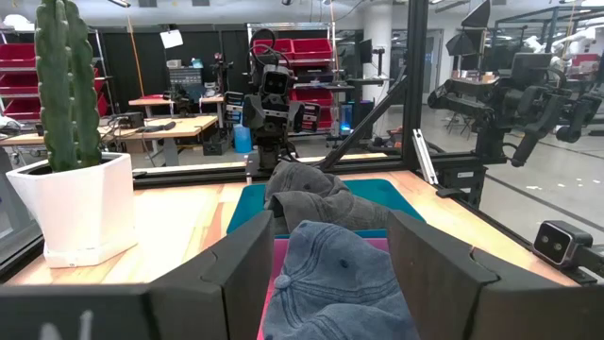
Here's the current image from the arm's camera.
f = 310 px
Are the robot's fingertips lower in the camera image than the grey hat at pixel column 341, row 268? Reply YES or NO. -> NO.
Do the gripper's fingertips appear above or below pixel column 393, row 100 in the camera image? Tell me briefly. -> In the camera image, the gripper's fingertips are below pixel column 393, row 100.
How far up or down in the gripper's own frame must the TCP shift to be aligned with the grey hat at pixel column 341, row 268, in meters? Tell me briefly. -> Go 0.128 meters down.
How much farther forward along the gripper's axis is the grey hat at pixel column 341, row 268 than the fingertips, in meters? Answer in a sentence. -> The remaining forward travel before the fingers are even with the grey hat at pixel column 341, row 268 is 0.144 meters.
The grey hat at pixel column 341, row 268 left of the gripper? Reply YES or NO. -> NO.
